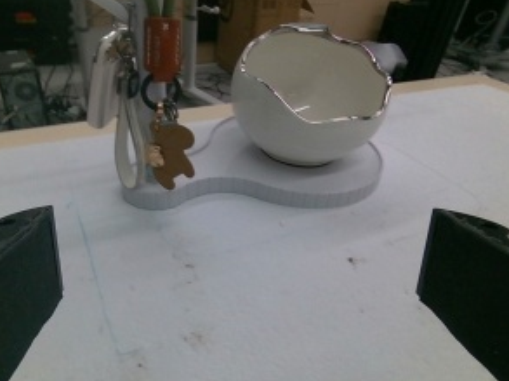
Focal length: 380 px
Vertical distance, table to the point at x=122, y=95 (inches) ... 4
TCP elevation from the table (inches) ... 4
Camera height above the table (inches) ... 7
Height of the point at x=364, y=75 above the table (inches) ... 3
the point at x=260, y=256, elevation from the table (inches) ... 0
